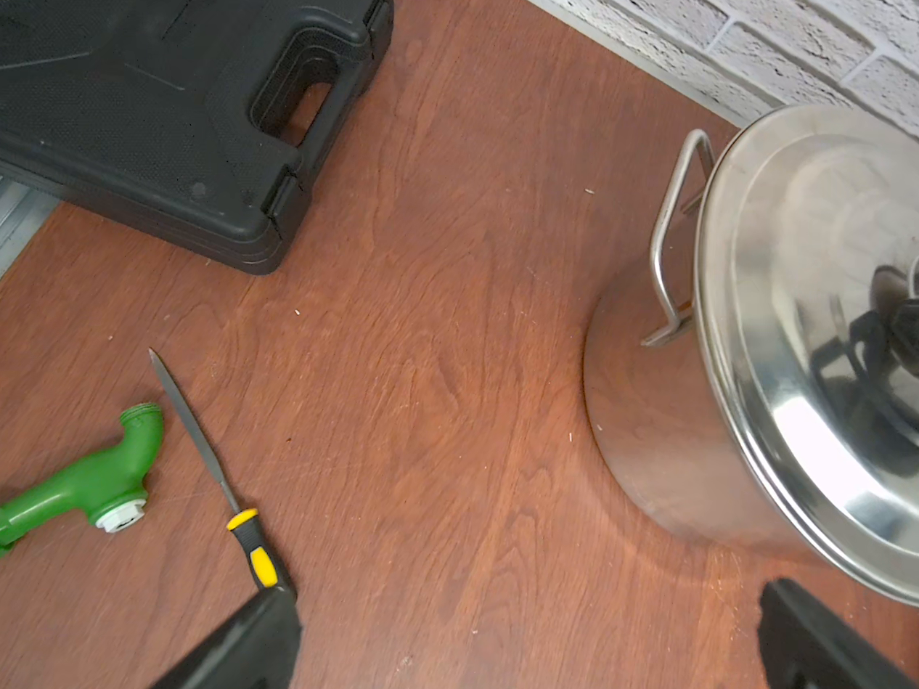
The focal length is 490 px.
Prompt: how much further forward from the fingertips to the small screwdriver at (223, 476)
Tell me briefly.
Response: 0.159 metres or so.

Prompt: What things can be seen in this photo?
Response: There is a lidded metal pot, a black plastic case, a green pipe-like fitting, and a thin pointed tool with a black and yellow handle on a wood-look surface.

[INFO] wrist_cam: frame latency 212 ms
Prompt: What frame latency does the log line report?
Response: The log line reports a frame latency of 212 ms.

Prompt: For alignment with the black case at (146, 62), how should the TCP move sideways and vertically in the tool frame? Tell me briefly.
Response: Roughly 0.220 metres left and 0.086 metres up.

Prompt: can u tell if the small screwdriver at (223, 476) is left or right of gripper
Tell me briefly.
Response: Looks like left.

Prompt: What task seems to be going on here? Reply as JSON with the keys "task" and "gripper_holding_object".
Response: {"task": "unclear, possibly getting ready to pick something up", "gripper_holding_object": false}

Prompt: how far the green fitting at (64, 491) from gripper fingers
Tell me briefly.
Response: Something like 0.293 metres.

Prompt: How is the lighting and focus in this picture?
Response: Bright, mostly sharp, blurry gripper tips

